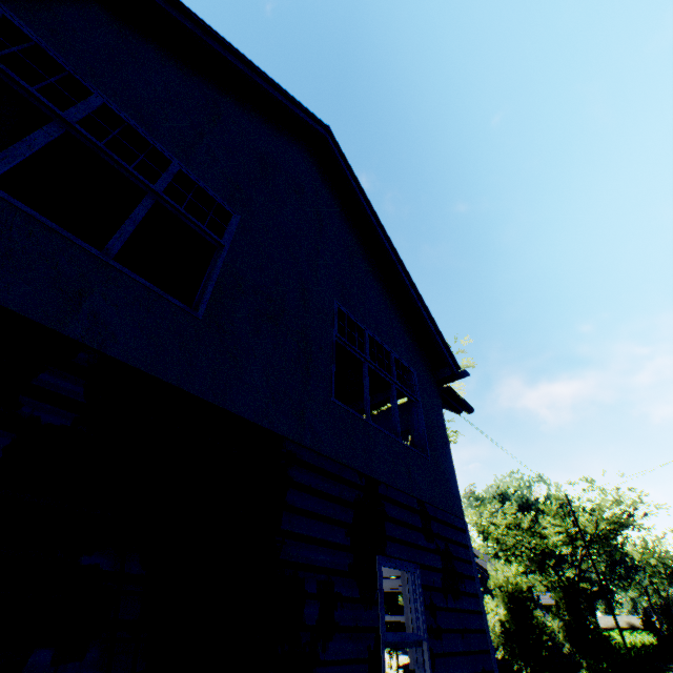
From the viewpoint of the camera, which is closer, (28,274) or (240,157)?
(28,274)

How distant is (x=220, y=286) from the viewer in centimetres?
397

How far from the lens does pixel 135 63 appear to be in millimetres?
4457

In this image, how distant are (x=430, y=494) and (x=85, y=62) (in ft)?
25.1

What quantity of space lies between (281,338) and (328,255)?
2.83 m

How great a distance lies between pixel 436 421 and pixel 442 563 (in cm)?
286

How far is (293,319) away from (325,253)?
2.25m

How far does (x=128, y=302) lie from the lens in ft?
9.84

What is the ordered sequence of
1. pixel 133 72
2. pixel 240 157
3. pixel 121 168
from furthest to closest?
1. pixel 240 157
2. pixel 133 72
3. pixel 121 168

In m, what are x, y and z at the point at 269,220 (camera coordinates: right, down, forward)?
(-1.09, -1.89, 5.48)

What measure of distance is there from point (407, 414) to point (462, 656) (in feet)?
18.4

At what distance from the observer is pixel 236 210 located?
486 centimetres

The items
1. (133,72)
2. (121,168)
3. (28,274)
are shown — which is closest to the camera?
(28,274)

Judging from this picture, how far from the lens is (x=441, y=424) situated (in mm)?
7629

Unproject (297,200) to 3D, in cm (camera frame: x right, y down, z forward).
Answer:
(-77, -267, 661)

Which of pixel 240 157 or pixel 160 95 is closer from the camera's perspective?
pixel 160 95

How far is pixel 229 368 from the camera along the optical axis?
3574mm

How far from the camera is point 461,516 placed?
21.2 ft

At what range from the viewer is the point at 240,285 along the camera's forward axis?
425 cm

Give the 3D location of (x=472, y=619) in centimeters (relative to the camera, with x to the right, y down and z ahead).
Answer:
(212, 442, 525)

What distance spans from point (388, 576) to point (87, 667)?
7.49 metres

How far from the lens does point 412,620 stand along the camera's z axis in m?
4.42

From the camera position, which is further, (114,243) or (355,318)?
(355,318)
